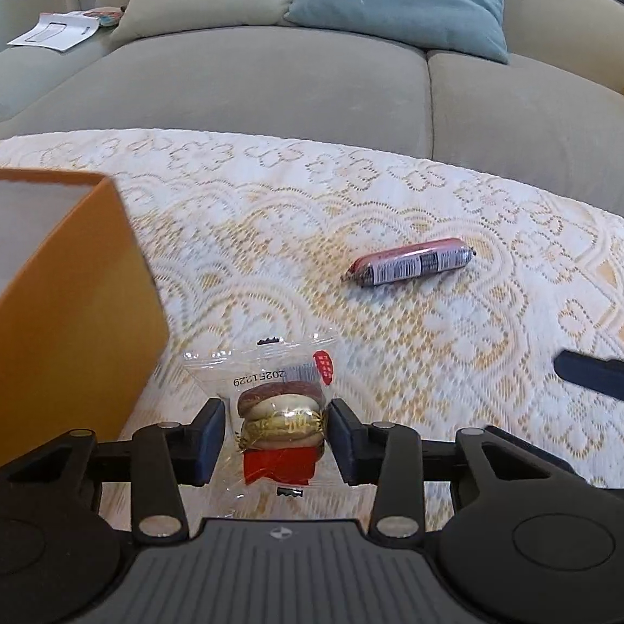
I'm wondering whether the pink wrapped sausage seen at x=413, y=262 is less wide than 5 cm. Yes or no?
yes
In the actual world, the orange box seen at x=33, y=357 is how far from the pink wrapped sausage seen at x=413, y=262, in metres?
~0.215 m
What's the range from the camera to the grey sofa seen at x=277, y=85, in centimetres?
~47.5 cm
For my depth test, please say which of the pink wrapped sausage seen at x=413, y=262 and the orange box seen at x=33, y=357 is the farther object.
the pink wrapped sausage
